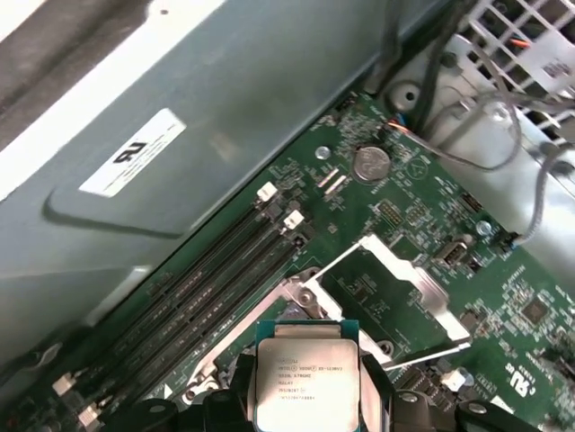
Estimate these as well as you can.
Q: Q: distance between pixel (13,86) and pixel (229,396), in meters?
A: 0.092 meters
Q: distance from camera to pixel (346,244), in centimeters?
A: 20.1 centimeters
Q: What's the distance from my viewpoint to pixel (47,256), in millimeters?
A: 104 millimeters
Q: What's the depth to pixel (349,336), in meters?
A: 0.153 meters
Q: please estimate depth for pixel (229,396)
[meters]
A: 0.105 meters
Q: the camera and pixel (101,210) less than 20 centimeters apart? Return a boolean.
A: true
